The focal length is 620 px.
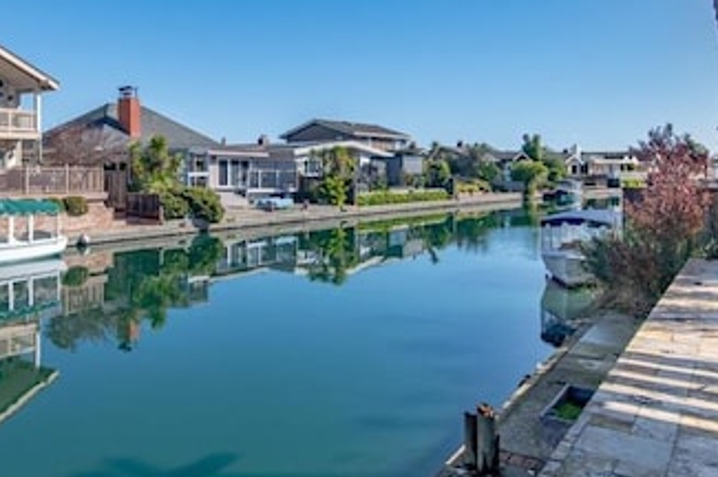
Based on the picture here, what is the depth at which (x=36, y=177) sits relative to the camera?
17753 mm

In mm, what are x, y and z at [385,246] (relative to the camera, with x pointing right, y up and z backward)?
(654, -163, -21566)

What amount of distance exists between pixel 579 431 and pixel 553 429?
4.08ft

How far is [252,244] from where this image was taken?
68.1 ft

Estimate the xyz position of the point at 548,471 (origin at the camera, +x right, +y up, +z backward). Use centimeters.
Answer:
(93, -120, -375)

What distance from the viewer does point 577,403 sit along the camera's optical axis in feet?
20.8

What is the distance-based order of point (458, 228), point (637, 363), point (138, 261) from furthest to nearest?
point (458, 228), point (138, 261), point (637, 363)

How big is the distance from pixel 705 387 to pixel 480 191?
132ft

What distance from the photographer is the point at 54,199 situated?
59.5ft

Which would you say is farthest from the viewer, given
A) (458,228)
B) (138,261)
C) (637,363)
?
(458,228)

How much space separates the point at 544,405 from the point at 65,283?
1086cm

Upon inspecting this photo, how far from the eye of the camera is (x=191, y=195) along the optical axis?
2239 cm

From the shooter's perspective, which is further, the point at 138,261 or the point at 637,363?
the point at 138,261

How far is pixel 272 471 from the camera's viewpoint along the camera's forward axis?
5503mm

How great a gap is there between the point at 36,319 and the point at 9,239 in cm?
516

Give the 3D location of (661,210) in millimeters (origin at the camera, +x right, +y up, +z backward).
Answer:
(4776, 554, -11580)

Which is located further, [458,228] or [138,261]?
[458,228]

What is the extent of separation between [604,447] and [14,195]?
17749 mm

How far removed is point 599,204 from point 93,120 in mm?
32168

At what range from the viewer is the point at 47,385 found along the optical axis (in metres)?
7.33

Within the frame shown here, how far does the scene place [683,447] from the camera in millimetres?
4206

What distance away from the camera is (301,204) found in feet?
103
